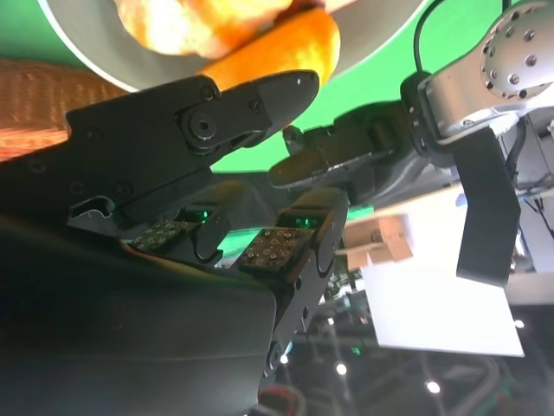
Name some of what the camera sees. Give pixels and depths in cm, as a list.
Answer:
- bread (277,39): 18.9 cm

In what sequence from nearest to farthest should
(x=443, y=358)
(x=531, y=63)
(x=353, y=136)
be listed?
(x=531, y=63) → (x=353, y=136) → (x=443, y=358)

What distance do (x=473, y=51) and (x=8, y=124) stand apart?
31.7cm

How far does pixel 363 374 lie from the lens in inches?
196.64

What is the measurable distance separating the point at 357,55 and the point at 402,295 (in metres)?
2.606

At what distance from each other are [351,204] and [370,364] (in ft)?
17.688

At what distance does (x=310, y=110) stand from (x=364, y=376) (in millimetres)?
5350

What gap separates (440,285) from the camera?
2322 millimetres

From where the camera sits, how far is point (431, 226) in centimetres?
231.0

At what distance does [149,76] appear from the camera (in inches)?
9.18

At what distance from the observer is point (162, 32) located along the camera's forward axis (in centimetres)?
19.5

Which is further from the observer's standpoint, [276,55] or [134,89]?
[134,89]

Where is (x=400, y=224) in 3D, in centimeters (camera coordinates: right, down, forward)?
(85.4, 12.2, 241.1)

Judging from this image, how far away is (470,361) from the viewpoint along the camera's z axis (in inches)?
167.71

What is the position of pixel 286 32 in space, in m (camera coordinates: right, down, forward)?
(0.003, -0.098, 0.188)

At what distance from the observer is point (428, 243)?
234.5 cm

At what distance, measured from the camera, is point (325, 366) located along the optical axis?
5180mm

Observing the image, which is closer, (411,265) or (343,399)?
(411,265)
